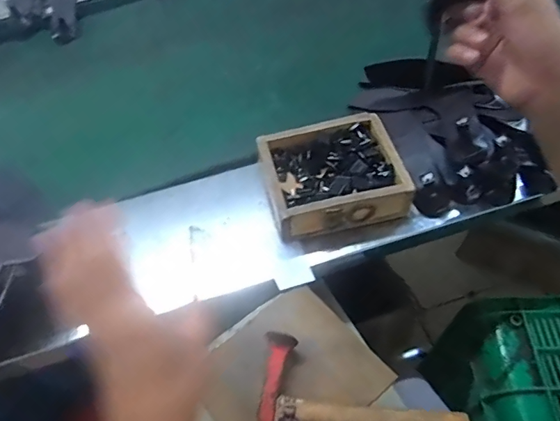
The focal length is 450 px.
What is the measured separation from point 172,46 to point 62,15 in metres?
0.242

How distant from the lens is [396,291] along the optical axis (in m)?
1.076

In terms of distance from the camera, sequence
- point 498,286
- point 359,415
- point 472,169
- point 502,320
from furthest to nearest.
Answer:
point 498,286 → point 502,320 → point 472,169 → point 359,415

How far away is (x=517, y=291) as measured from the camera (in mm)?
1478

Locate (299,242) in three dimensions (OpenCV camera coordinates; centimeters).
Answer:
(2.6, 4.3, 61.2)

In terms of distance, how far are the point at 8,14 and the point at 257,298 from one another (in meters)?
0.864

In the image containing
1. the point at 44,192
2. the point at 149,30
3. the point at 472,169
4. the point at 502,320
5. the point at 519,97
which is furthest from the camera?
the point at 149,30

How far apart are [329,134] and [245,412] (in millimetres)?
389

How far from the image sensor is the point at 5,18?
0.953m

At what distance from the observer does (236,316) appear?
52.5 centimetres

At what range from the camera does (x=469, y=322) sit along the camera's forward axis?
80.0cm

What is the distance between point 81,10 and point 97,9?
0.036 m

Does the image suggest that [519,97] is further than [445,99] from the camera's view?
No

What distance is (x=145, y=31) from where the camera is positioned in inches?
37.93

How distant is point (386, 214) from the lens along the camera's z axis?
618mm

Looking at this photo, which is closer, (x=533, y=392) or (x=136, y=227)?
(x=136, y=227)

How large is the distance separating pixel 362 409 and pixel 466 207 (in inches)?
12.83

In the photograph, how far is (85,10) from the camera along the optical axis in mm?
966

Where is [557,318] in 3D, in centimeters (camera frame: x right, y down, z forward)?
(46.6, 18.1, 78.5)

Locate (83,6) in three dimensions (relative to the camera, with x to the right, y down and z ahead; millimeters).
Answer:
(-433, -447, 973)

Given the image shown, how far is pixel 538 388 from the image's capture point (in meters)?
0.723

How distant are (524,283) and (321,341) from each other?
118.4 cm

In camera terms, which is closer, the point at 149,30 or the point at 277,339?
the point at 277,339
